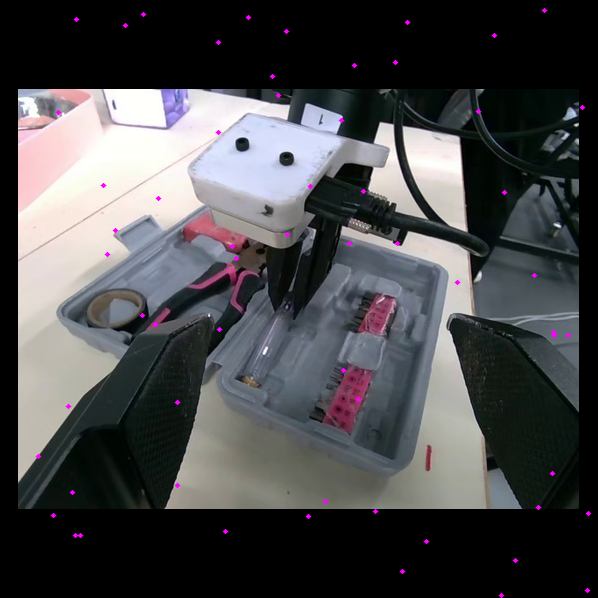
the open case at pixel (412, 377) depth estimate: 228 millimetres
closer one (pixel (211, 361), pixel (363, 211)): pixel (363, 211)
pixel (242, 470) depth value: 184 millimetres
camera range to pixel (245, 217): 135 millimetres
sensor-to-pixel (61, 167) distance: 412 millimetres
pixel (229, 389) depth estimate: 201 millimetres
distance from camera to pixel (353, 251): 322 millimetres
